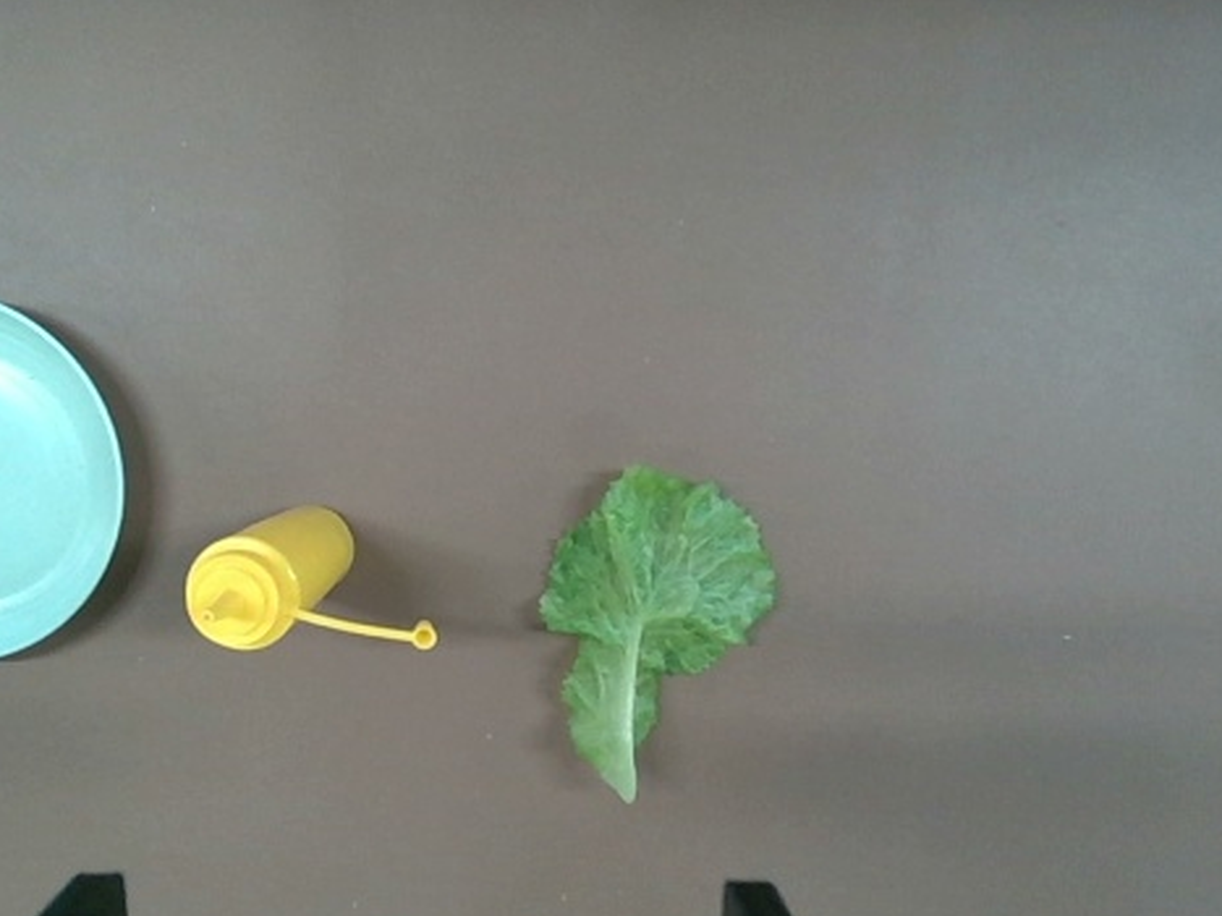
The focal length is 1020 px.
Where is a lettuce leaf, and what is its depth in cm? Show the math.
Position in the image: (660, 577)
Edges: (567, 709), (723, 496)
Apparent size = √((723 - 567)² + (709 - 496)²) = 264 px
Real size ≈ 14.2 cm
Depth = focal length × real size / apparent size = 1020 × 14.2 / 264 = 54.9 cm
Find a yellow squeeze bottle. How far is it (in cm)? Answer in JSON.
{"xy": [265, 577], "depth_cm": 40.7}
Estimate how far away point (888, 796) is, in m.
0.570
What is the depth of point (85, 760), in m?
0.578
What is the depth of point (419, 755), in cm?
57.3
